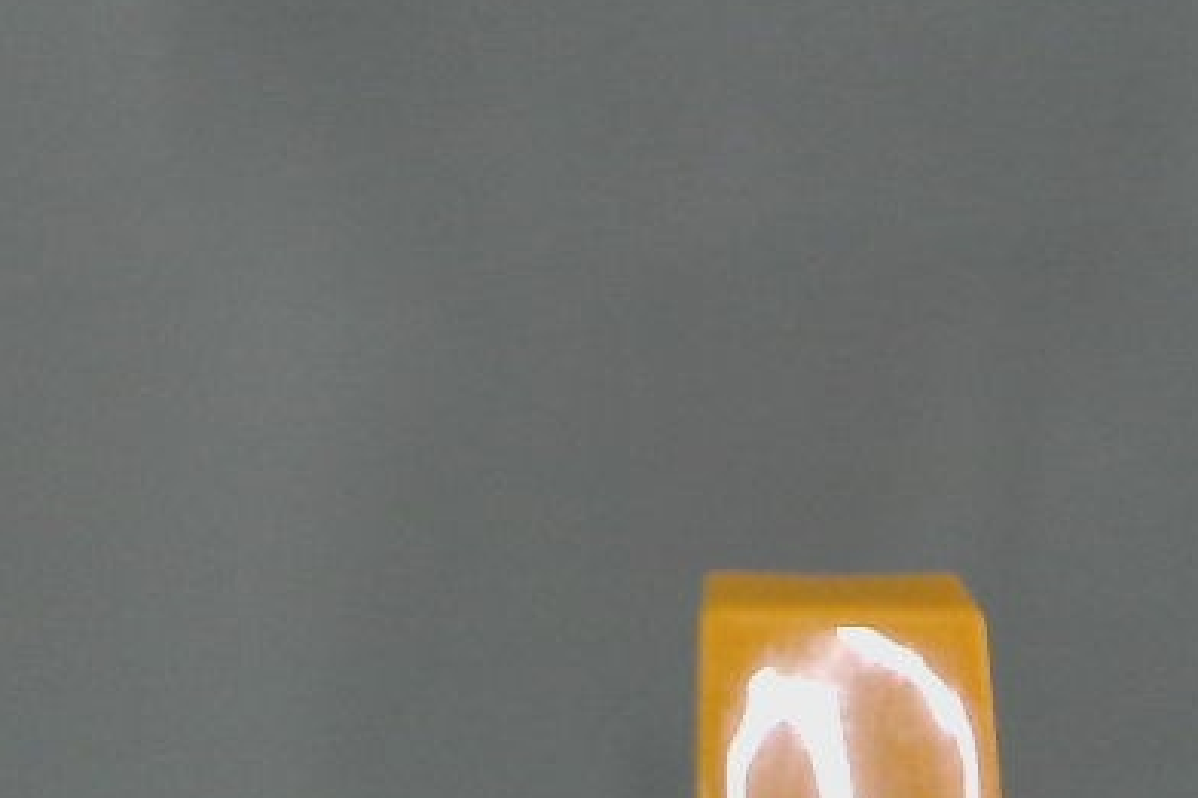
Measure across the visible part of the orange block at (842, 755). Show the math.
Physical size ≈ 3.1 cm
Edge pixels: (698, 755), (994, 755)
Apparent size = 994 - 698 = 296 px
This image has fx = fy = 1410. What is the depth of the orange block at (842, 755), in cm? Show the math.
Distance = focal length * physical size / apparent size = 1410 * 3.1 / 296 = 14.8 cm
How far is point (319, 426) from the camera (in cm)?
30.1
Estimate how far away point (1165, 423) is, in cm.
28.5
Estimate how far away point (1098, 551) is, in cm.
28.6
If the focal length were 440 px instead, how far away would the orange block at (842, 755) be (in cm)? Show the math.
Distance = focal length * physical size / apparent size = 440 * 3.1 / 296 = 4.6 cm
